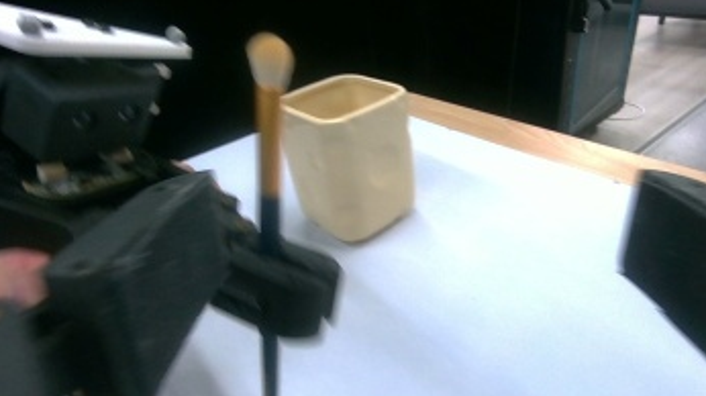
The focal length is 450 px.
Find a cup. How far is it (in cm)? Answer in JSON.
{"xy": [347, 147], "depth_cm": 31.0}
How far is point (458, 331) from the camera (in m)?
0.28
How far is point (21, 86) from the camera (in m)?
0.15
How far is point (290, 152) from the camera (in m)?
0.35
